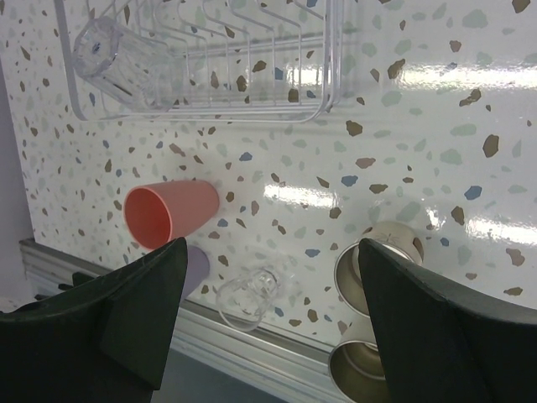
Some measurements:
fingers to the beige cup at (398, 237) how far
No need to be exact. Around 20 centimeters.
